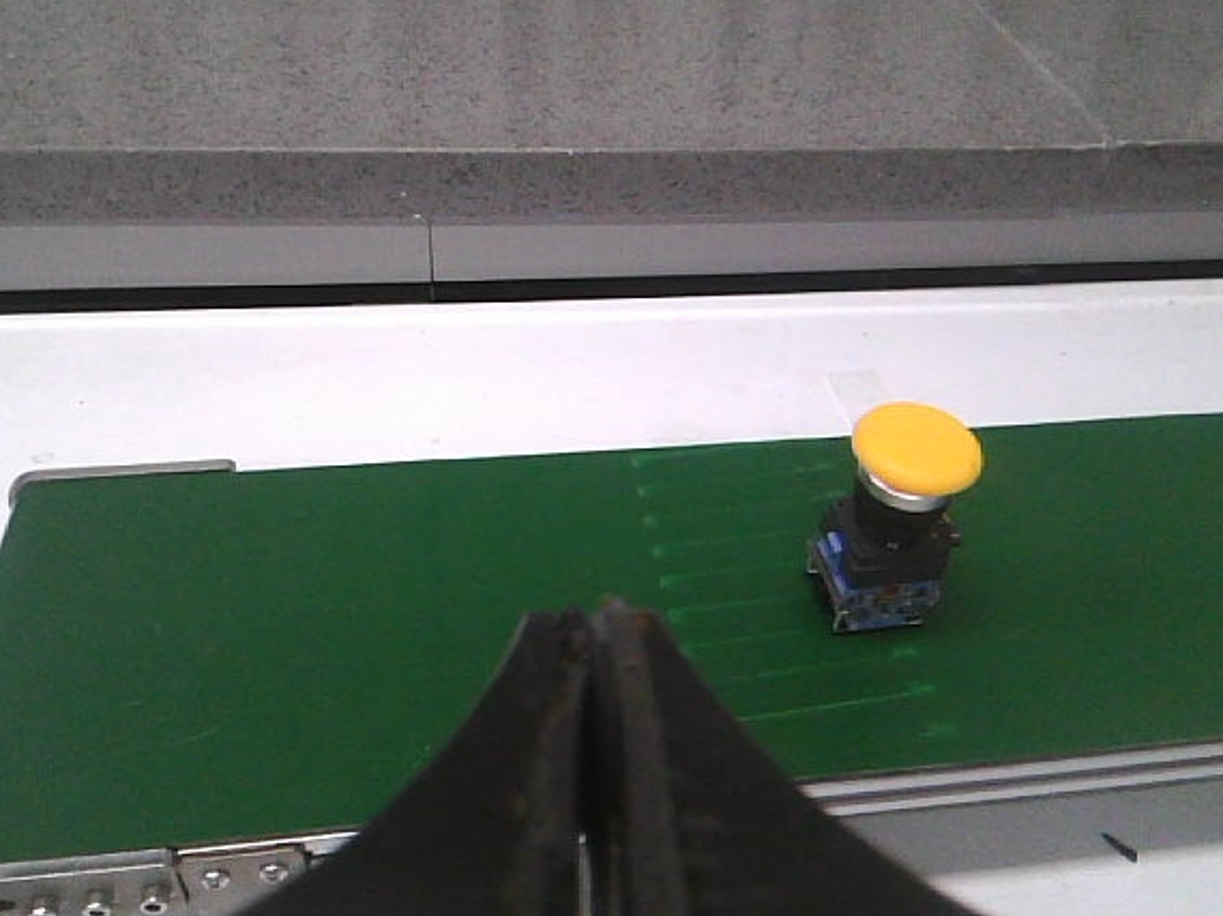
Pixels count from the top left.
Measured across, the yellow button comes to 4 centimetres.
